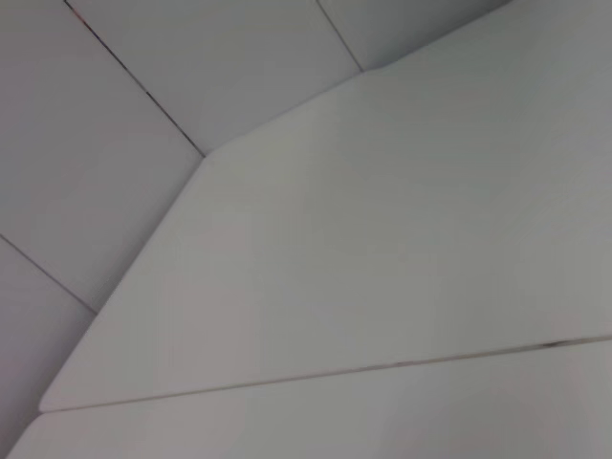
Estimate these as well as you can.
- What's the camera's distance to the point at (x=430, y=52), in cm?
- Its depth is about 82.6 cm.
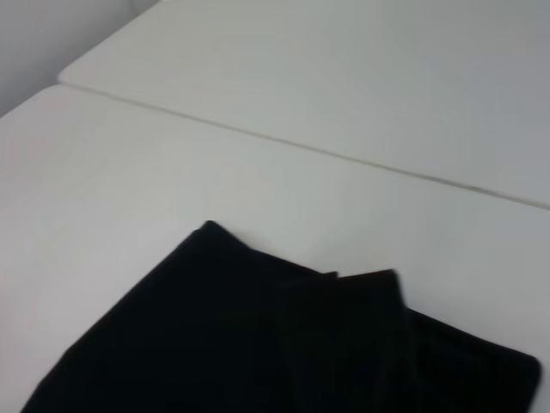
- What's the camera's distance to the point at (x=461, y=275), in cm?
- Its depth is about 31.6 cm.
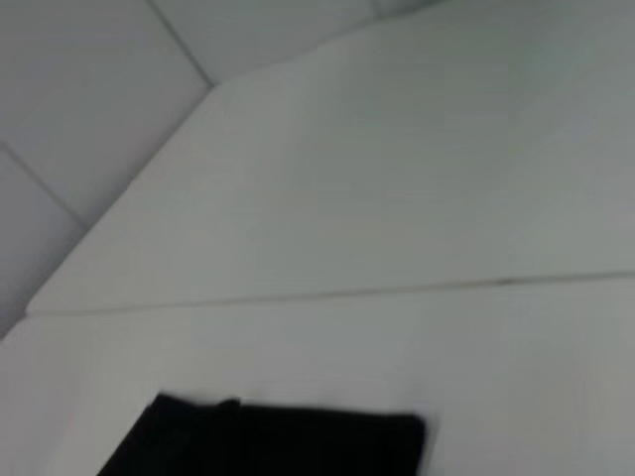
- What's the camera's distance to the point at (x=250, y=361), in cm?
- Its depth is about 48.4 cm.
